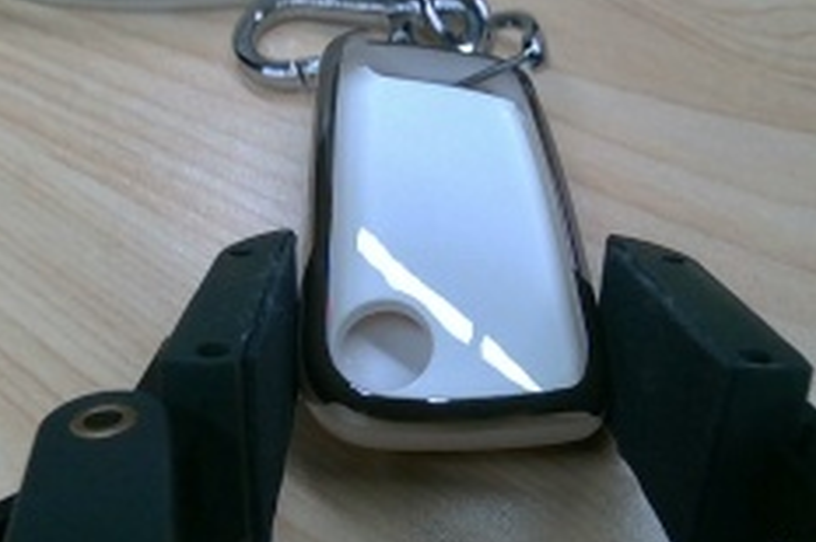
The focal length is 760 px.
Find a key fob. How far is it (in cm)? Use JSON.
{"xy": [453, 358], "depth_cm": 8.6}
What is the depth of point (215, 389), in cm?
7.0
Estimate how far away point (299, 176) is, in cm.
13.1
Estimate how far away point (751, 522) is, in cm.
7.4
